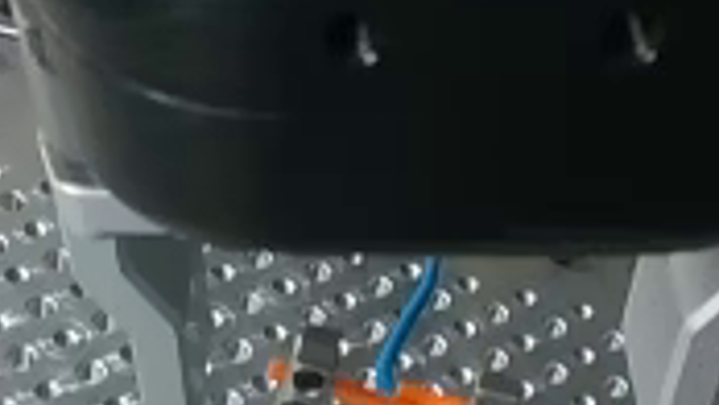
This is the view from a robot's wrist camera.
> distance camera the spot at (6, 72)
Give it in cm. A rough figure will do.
44 centimetres
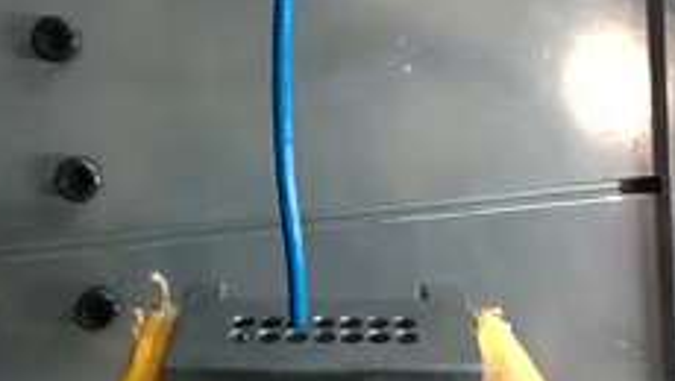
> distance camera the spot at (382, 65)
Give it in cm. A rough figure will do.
20 centimetres
